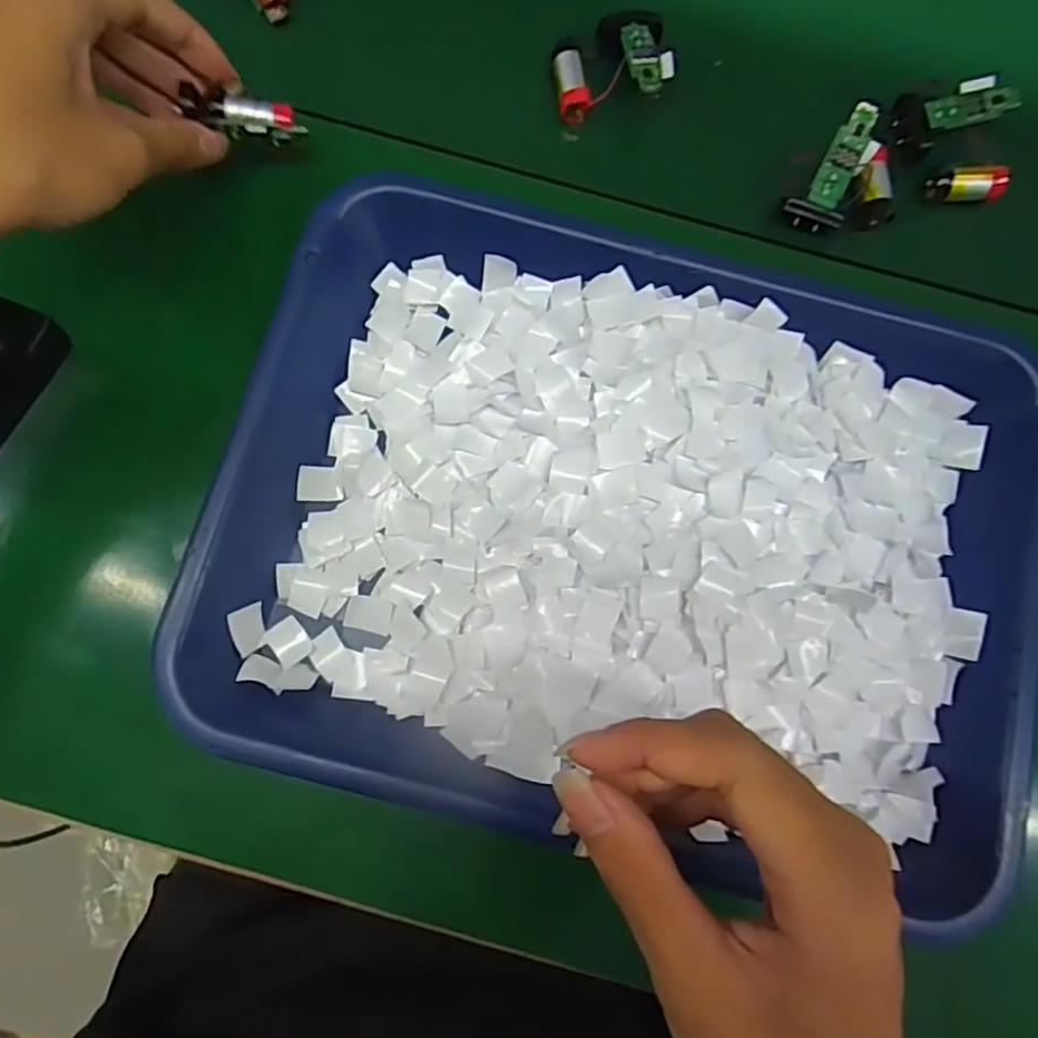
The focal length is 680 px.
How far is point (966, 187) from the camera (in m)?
0.332
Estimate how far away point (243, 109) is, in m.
0.299
